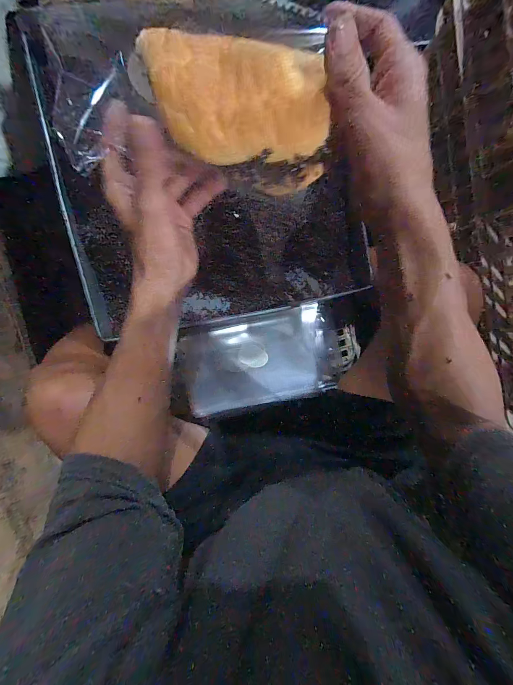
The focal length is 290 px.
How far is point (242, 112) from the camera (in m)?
0.179
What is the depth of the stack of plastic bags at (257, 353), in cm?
45.9
